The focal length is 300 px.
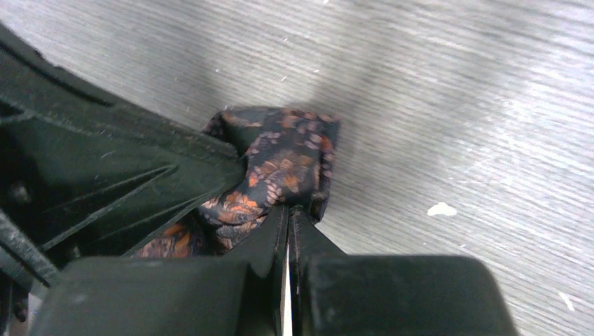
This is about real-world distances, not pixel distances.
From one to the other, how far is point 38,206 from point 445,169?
5.70 inches

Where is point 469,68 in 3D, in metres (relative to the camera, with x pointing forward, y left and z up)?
(0.107, -0.063, 0.037)

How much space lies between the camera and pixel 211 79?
0.459ft

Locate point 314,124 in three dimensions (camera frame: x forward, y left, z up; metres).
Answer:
(0.125, -0.009, 0.019)

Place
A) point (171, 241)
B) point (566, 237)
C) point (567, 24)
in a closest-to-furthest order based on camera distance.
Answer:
point (567, 24) → point (566, 237) → point (171, 241)

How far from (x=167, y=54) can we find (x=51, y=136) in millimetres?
74

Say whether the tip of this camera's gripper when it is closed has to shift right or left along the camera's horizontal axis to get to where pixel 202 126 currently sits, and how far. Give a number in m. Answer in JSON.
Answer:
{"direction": "left", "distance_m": 0.042}

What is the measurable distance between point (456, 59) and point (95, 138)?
0.406ft

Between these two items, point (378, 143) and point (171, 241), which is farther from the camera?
point (171, 241)

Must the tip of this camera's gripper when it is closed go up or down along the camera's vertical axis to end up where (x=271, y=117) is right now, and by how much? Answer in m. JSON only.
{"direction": "up", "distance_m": 0.041}

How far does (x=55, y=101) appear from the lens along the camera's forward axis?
78 mm

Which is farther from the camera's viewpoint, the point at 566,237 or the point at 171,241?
the point at 171,241

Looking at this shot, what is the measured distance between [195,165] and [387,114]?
79mm

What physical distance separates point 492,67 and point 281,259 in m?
0.097

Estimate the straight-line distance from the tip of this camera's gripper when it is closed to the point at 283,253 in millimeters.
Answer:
64

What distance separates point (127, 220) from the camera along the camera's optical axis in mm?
116

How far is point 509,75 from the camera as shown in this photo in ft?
0.342

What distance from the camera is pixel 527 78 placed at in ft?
0.338

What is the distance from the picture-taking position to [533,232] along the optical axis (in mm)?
121

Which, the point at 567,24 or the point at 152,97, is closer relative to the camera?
the point at 567,24

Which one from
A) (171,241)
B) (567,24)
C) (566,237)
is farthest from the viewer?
(171,241)

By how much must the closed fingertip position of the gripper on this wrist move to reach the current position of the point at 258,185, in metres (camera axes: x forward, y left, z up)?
(-0.018, 0.012, 0.012)

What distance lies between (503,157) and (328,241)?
7.7 cm

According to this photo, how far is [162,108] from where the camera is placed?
0.154 meters

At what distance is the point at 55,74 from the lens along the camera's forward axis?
92 mm

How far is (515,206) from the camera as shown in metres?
0.119

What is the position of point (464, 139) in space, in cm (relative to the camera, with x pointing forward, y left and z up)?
(11.6, -6.6, 1.2)
